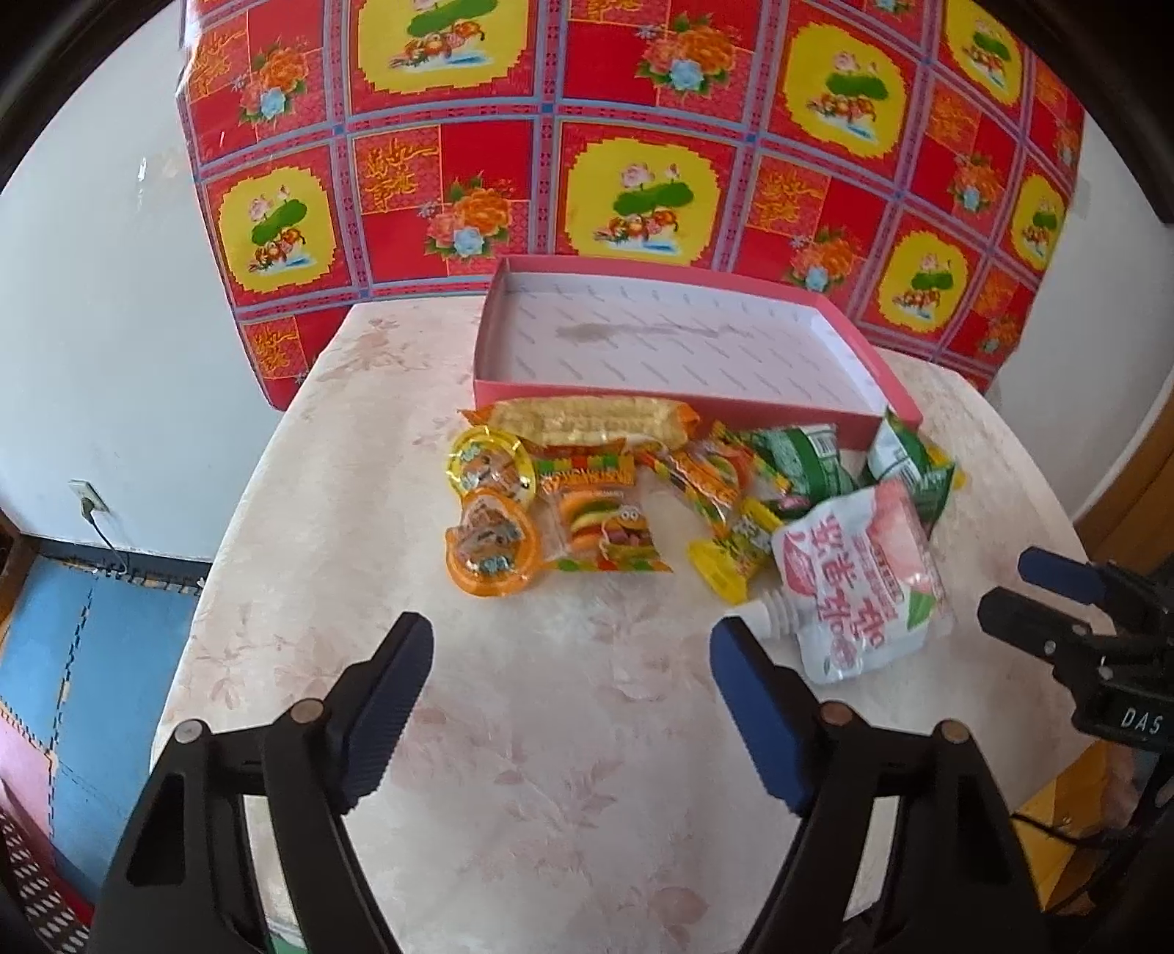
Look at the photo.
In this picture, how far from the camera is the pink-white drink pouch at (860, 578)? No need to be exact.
about 15 centimeters
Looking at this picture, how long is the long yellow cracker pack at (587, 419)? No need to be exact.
about 9 centimeters
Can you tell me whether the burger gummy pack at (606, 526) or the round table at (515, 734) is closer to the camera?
the round table
